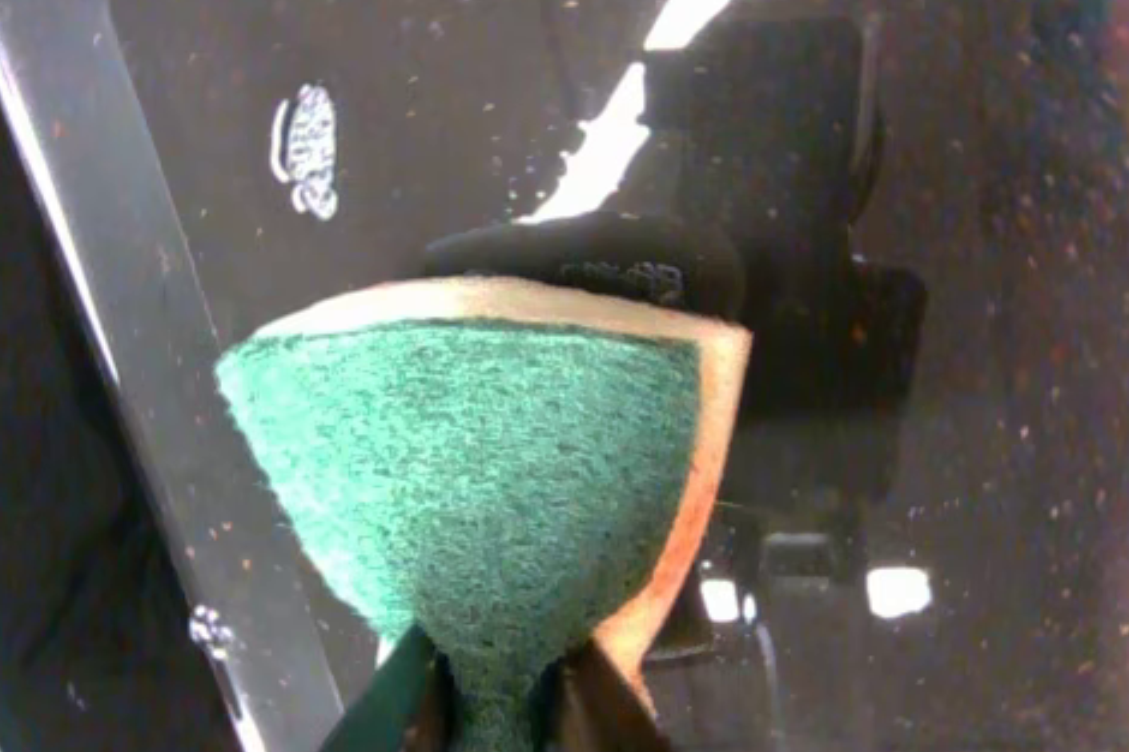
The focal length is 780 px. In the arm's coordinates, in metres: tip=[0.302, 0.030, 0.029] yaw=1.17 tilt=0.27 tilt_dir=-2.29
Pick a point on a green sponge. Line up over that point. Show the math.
Green sponge: at (479, 498)
Spot straight below the gripper: (493, 660)
Error right in the image ~ 0.000 m
Error up in the image ~ 0.026 m
Image right, in the arm's axes = (cos(yaw), sin(yaw)) = (cos(1.17), sin(1.17)) = (0.390, 0.921)
Image up, in the arm's axes = (-sin(yaw), cos(yaw)) = (-0.921, 0.390)
Move = error right * image right + error up * image up = 0.000 * (0.390, 0.921) + 0.026 * (-0.921, 0.390) = (-0.024, 0.010) m
Target = tip + move = (0.302, 0.030) + (-0.024, 0.010) = (0.278, 0.040) m
Distance to move = sqrt((-0.024)**2 + 0.010**2) = 0.026 m
Lined up before the move (within 0.02 m)? 0.026 >= 0.02, so no
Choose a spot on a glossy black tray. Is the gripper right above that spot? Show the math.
Glossy black tray: at (983, 306)
Spot straight below the gripper: (493, 660)
Error right in the image ~ 0.056 m
Error up in the image ~ 0.039 m
Image right, in the arm's axes = (cos(yaw), sin(yaw)) = (cos(1.17), sin(1.17)) = (0.390, 0.921)
Image up, in the arm's axes = (-sin(yaw), cos(yaw)) = (-0.921, 0.390)
Move = error right * image right + error up * image up = 0.056 * (0.390, 0.921) + 0.039 * (-0.921, 0.390) = (-0.014, 0.067) m
Target = tip + move = (0.302, 0.030) + (-0.014, 0.067) = (0.288, 0.097) m
Distance to move = sqrt((-0.014)**2 + 0.067**2) = 0.068 m
Lined up (within 0.02 m)? 0.068 >= 0.02, so no
